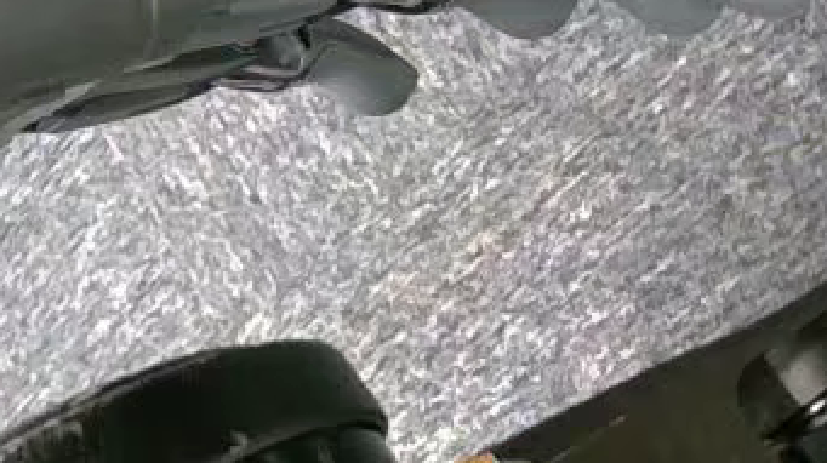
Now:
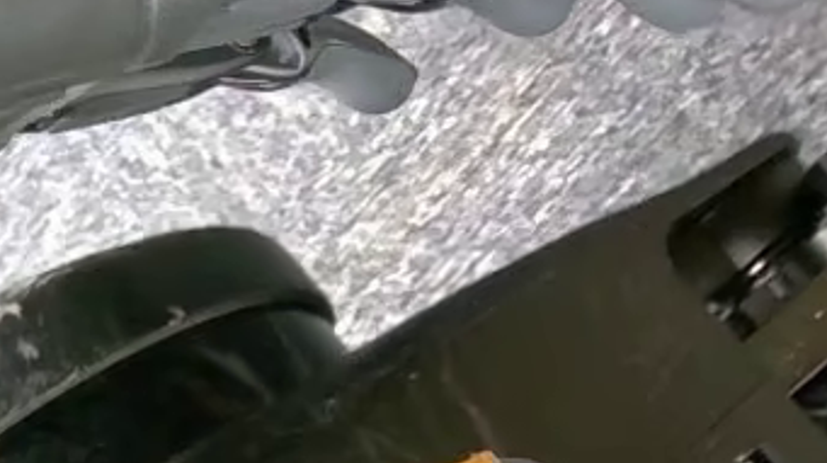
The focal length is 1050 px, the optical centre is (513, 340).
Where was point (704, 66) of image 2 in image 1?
[754, 154]
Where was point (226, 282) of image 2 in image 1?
[289, 403]
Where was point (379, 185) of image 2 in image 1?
[417, 238]
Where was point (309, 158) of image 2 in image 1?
[349, 204]
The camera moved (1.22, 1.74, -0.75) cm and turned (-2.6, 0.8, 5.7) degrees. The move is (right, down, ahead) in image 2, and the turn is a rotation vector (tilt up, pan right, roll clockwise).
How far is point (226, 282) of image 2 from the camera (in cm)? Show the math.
Match in image 1: (289, 403)
Lens distortion: small
Corrected for the turn = (289, 403) rotated by (2.6, -0.8, -5.7) degrees = (279, 378)
Shift in y = 378 - 282 = 96 px
Pixels from centre = 378 - 340 = 38 px
Depth = (focal length * move down - pixels from centre * move ahead) / shift = (1050 * 1.74 - 38 * (-0.75)) / 96 = (1827 - (-28.5)) / 96 = 1855.5 / 96 = 19.3 cm
